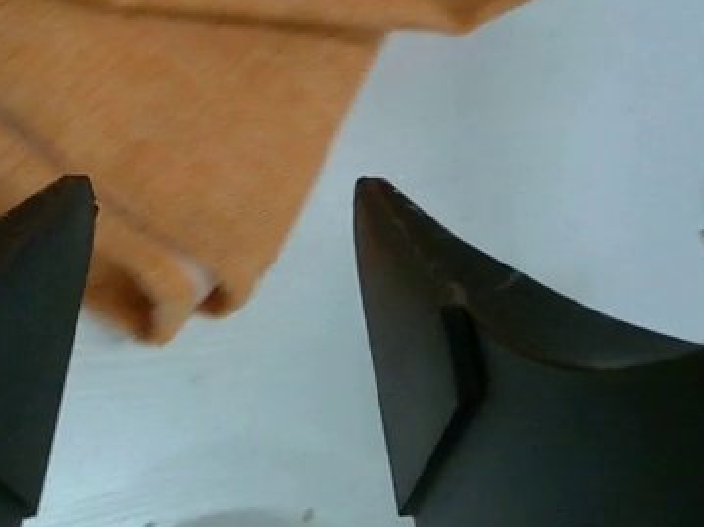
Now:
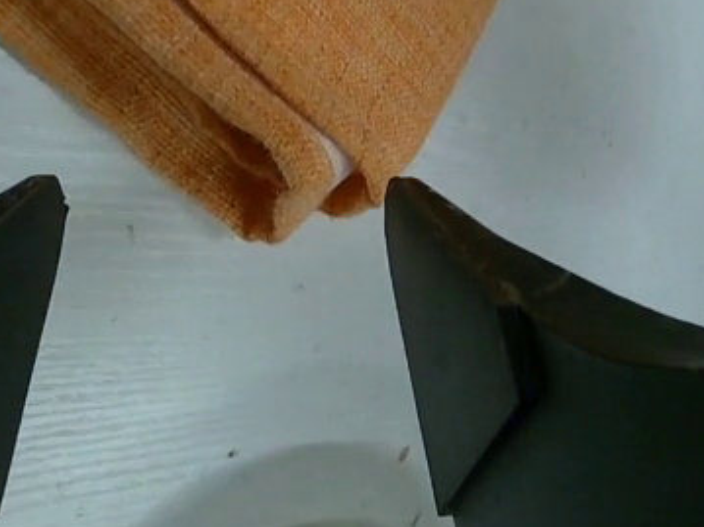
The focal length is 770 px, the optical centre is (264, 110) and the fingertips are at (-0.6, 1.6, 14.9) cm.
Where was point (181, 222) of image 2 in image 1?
[87, 333]
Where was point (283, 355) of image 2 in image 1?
[189, 435]
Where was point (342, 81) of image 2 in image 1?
[202, 212]
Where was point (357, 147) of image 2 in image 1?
[218, 263]
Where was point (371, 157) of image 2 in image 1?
[230, 269]
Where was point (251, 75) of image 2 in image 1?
[123, 219]
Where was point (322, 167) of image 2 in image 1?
[184, 284]
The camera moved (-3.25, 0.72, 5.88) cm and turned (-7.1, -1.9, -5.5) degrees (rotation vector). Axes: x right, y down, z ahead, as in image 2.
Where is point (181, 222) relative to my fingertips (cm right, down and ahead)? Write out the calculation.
Match in image 1: (87, 333)
Lens distortion: small
Corrected for the turn = (87, 333) rotated by (7.1, 1.9, 5.5) degrees = (103, 216)
Disparity in x = 103 - 181 = -78 px
Pixels from centre = 103 - 264 = -161 px
Depth = (focal length * move right - pixels from centre * move ahead) / disparity = (770 * (-3.25) - (-161) * 5.88) / (-78) = (-2502.5 - (-946.68)) / (-78) = -1555.82 / (-78) = 19.9 cm
Right of the camera = (x - centre x) * depth / focal length = (181 - 264) * 19.9 / 770 = -2.1 cm
Down from the camera = (y - centre y) * depth / focal length = (222 - 110) * 19.9 / 770 = 2.9 cm
From the fingertips = (right, down, depth) - fingertips = (-2.1, 2.9, 19.9) - (-0.6, 1.6, 14.9) = (-1.5, 1.3, 5.0) cm
Would closing now pinch that exact spot? no
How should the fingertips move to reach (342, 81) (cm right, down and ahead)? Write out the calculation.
Match in image 1: (202, 212)
Lens distortion: small
Corrected for the turn = (202, 212) rotated by (7.1, 1.9, 5.5) degrees = (223, 111)
Disparity in x = 223 - 342 = -119 px
Pixels from centre = 223 - 264 = -41 px
Depth = (focal length * move right - pixels from centre * move ahead) / disparity = (770 * (-3.25) - (-41) * 5.88) / (-119) = (-2502.5 - (-241.08)) / (-119) = -2261.42 / (-119) = 19.0 cm
Right of the camera = (x - centre x) * depth / focal length = (342 - 264) * 19.0 / 770 = 1.9 cm
Down from the camera = (y - centre y) * depth / focal length = (81 - 110) * 19.0 / 770 = -0.7 cm
From the fingertips = (right, down, depth) - fingertips = (1.9, -0.7, 19.0) - (-0.6, 1.6, 14.9) = (2.5, -2.3, 4.1) cm
Would closing now pinch that exact spot? no
